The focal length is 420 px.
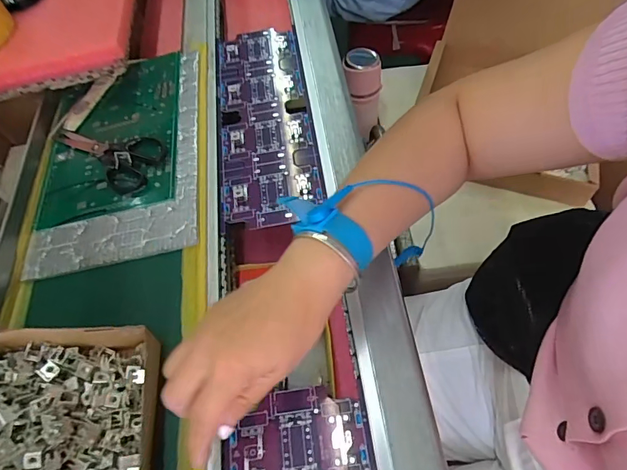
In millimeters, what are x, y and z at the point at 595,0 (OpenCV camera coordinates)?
(642, -535, 965)

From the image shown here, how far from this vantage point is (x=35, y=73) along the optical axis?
1.650 ft

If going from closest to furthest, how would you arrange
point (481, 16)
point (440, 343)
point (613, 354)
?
point (613, 354) < point (440, 343) < point (481, 16)

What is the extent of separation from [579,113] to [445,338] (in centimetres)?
29.9

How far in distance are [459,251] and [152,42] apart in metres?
0.631

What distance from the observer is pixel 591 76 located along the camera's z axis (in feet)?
0.810

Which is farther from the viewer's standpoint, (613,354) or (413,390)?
(413,390)

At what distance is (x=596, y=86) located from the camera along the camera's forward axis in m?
0.244

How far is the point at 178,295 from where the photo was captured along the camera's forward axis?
401 mm

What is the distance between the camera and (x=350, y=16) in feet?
3.337

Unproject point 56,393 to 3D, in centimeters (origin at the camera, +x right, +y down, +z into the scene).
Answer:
(-18.9, 11.7, 31.2)

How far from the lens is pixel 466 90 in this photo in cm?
34.5

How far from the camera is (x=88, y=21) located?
0.512 meters

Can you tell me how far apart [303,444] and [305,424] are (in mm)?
14

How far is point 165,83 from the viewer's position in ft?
1.709

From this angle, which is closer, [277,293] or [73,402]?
[277,293]

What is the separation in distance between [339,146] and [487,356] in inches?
10.96

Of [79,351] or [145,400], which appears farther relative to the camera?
[79,351]

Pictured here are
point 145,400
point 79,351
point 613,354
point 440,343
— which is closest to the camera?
point 613,354

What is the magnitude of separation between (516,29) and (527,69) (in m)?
0.839

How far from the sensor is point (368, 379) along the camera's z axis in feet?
1.100

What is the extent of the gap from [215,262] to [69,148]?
0.247 m

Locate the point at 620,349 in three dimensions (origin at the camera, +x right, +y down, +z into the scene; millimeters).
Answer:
(183, 68, 252)
